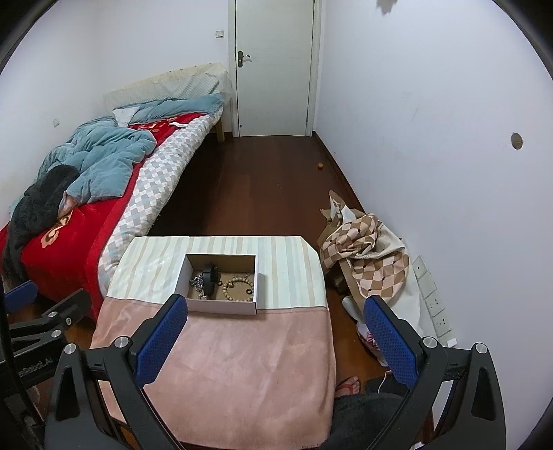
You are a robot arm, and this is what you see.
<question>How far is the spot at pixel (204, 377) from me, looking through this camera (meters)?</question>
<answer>The spot at pixel (204, 377) sits 0.341 m from the camera.</answer>
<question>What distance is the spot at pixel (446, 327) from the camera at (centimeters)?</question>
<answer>The camera sees the spot at pixel (446, 327) at a depth of 52.9 cm.</answer>
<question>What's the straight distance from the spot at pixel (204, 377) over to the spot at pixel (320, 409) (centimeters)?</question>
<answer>The spot at pixel (204, 377) and the spot at pixel (320, 409) sit about 24.0 cm from each other.</answer>
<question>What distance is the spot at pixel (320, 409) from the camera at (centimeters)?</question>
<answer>From the viewpoint of this photo, the spot at pixel (320, 409) is 30.4 cm away.</answer>
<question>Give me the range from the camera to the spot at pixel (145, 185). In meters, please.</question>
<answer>Measured from the camera, the spot at pixel (145, 185) is 0.754 m away.</answer>
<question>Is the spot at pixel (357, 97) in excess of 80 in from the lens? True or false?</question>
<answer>False</answer>
